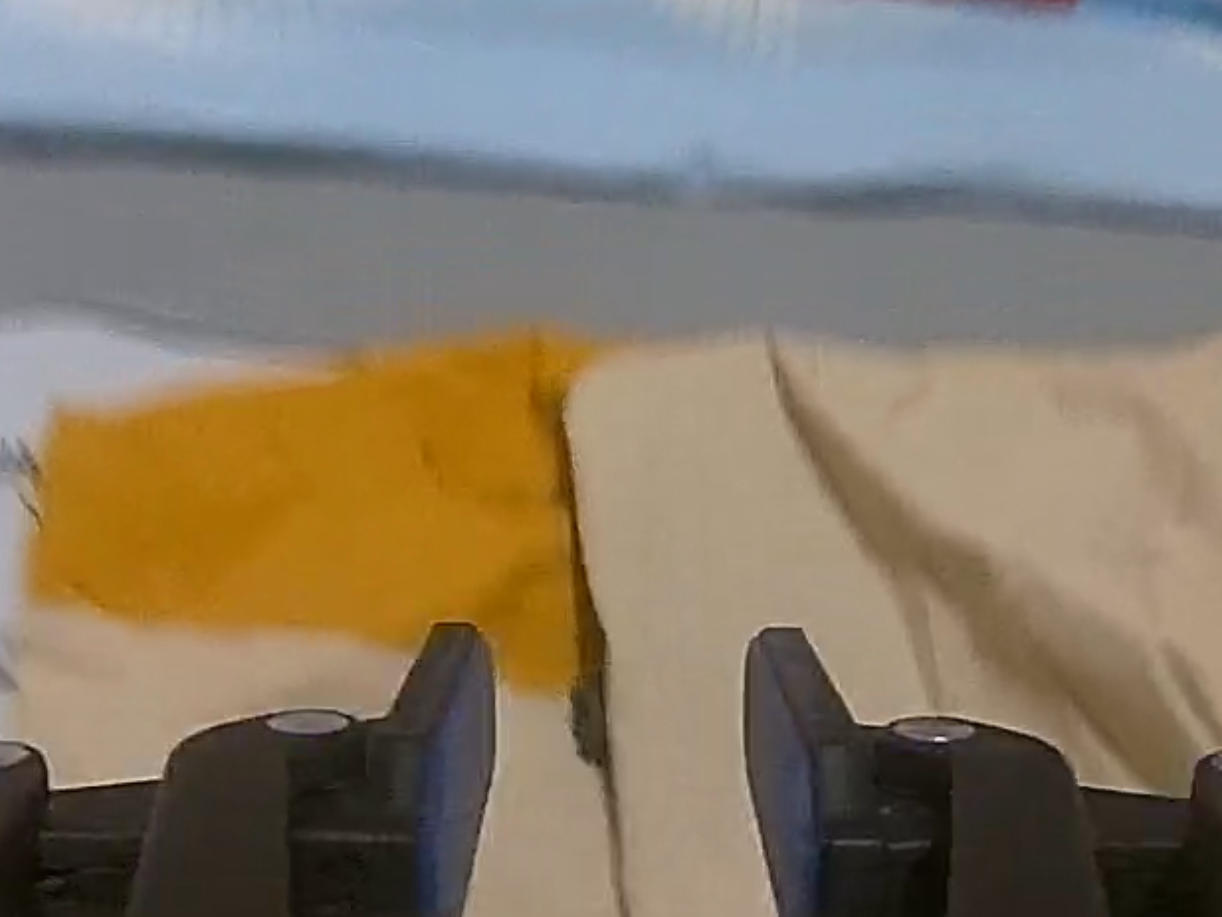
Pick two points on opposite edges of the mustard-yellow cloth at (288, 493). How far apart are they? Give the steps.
Physical size ≈ 14.7 cm
Edge pixels: (40, 473), (573, 518)
Apparent size = √((573 − 40)² + (518 − 473)²) = 535 px
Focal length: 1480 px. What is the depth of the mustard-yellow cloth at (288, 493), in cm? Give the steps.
Depth = focal length × physical size ÷ apparent size = 1480 × 14.7 ÷ 535 = 40.7 cm
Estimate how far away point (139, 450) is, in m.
0.383
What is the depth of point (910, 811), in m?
0.101
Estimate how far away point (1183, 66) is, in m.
0.759
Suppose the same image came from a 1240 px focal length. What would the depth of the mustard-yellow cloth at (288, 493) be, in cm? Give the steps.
Depth = focal length × physical size ÷ apparent size = 1240 × 14.7 ÷ 535 = 34.1 cm
